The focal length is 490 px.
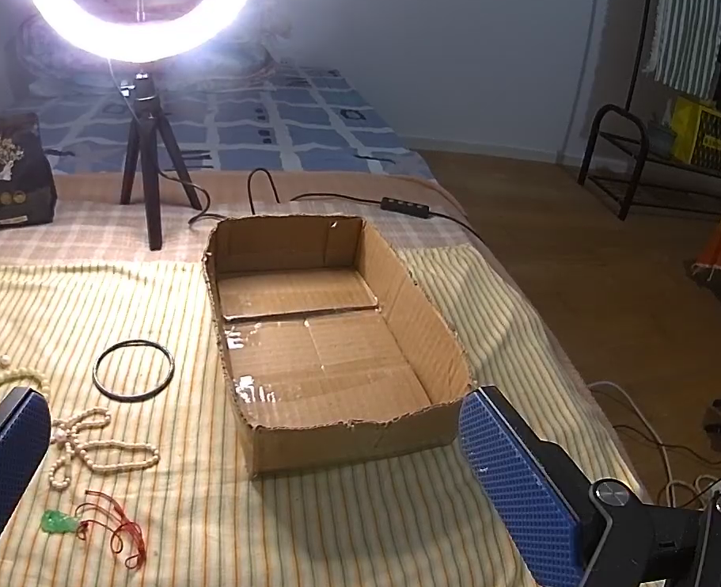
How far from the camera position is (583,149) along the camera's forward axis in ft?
7.050

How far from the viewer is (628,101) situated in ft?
5.275

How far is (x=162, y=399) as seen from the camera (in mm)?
356

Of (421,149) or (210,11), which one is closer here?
(210,11)

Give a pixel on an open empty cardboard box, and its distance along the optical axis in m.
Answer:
(328, 333), 0.450 m

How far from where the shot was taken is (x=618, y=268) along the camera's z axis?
142.0 centimetres

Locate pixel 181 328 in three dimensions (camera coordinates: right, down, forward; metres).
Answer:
(-0.163, 0.034, 0.426)

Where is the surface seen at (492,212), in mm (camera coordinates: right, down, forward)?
(455, -262, 1601)

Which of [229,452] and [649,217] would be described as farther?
[649,217]

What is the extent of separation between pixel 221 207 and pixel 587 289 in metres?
1.077

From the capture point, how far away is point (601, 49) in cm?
185.9

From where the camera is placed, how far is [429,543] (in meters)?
0.299

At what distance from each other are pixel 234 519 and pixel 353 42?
176.0cm

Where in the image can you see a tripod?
[148, 131]

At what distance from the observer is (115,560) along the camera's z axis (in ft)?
0.799

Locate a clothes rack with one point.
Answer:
(716, 40)

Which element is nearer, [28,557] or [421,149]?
[28,557]

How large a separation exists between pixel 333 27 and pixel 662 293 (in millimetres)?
1468

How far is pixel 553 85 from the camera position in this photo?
1.935 meters

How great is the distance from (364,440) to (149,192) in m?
0.391
